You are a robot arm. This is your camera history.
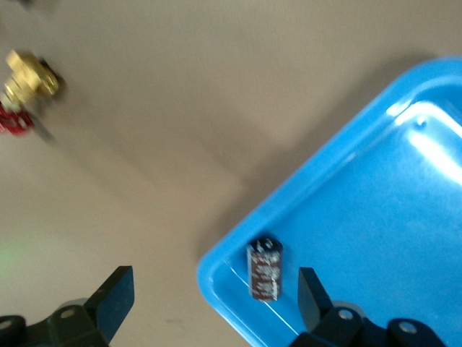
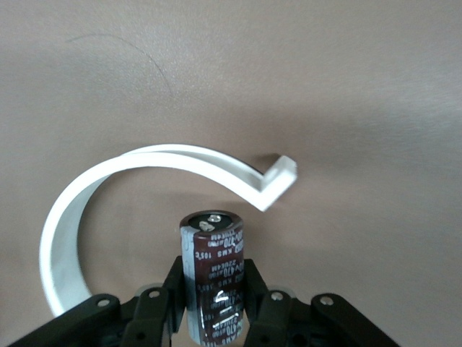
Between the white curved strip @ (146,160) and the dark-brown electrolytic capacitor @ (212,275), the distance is 6 centimeters.
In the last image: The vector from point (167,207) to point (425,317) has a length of 18 centimeters.
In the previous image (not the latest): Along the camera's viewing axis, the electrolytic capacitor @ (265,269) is 23 centimeters out.
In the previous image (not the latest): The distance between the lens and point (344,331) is 10 centimeters.
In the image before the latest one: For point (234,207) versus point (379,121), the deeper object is point (234,207).
